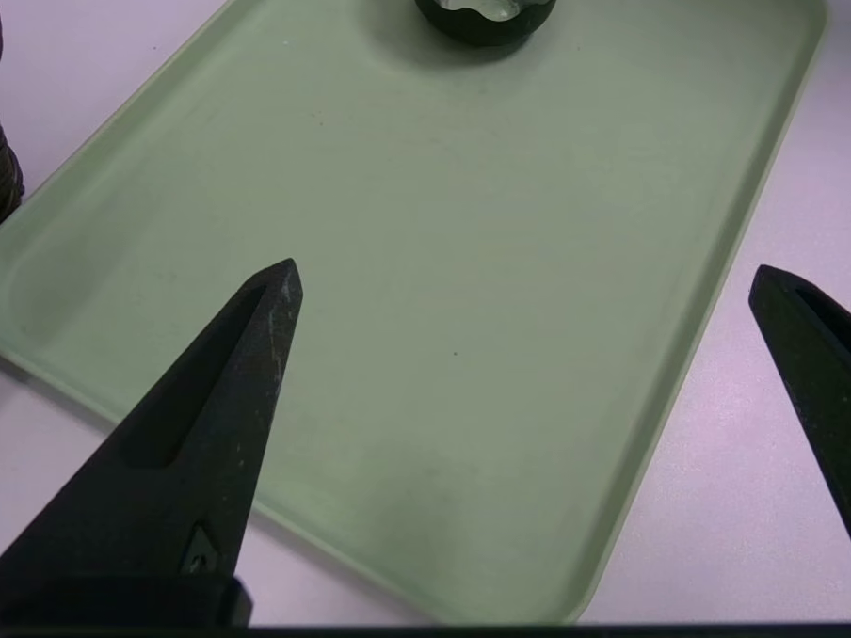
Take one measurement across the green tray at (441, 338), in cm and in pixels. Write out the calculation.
Real span: about 27.2 cm
Opposite edges: (139, 91), (702, 329)
Span in pixels = sqrt((702 - 139)^2 + (329 - 91)^2) = 611 px
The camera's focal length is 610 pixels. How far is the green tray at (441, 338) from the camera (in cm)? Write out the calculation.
Distance = focal length * real span / span in pixels = 610 * 27.2 / 611 = 27.2 cm
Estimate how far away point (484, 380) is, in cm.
24.7
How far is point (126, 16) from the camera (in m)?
0.300
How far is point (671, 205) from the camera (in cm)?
28.8
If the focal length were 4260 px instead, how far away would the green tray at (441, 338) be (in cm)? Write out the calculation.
Distance = focal length * real span / span in pixels = 4260 * 27.2 / 611 = 189.6 cm
